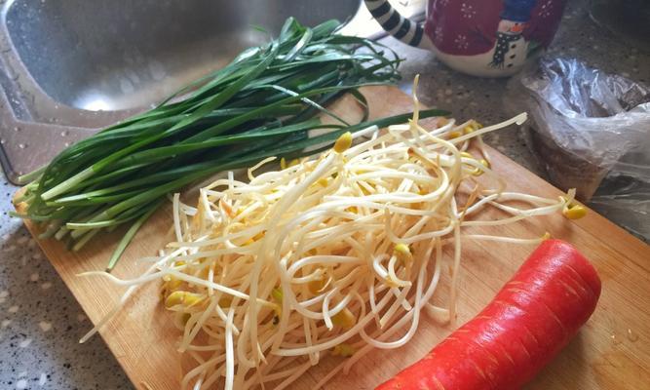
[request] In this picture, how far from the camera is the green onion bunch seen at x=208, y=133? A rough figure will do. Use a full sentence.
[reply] The distance between the lens and the green onion bunch seen at x=208, y=133 is 21in.
